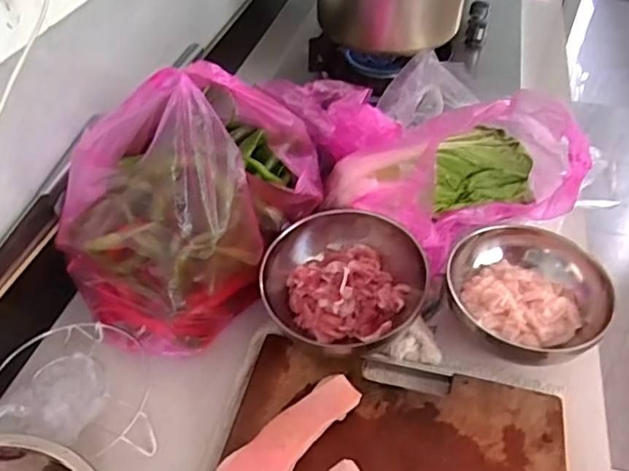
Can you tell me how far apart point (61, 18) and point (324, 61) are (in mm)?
497

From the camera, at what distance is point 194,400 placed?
0.559m

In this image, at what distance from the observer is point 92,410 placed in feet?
1.634

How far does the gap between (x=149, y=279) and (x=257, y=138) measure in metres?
0.190

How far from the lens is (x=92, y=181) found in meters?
0.533

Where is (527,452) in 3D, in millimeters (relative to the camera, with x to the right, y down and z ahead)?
(194, 197, 509)

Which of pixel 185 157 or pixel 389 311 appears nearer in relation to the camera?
pixel 185 157

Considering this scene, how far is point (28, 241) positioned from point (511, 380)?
0.520 m

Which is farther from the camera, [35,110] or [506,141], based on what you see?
[506,141]

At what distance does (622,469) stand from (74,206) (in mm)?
1269

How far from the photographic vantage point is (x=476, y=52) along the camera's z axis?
1076 millimetres

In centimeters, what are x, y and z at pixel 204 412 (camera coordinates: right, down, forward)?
(-10.9, 17.6, 55.5)

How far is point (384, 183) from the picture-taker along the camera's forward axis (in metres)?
0.623

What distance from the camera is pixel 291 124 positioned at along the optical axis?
0.603 metres

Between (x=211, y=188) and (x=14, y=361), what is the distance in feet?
0.861

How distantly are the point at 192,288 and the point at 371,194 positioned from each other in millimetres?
218

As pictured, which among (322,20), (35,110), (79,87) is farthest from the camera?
(322,20)

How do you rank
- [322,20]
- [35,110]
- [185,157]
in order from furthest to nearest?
1. [322,20]
2. [35,110]
3. [185,157]

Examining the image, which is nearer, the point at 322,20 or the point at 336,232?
the point at 336,232

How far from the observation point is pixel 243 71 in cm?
131.8

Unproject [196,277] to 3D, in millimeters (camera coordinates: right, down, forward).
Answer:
(-116, 41, 549)

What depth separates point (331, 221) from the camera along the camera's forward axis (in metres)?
0.617

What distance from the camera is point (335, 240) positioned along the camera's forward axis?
2.050 ft
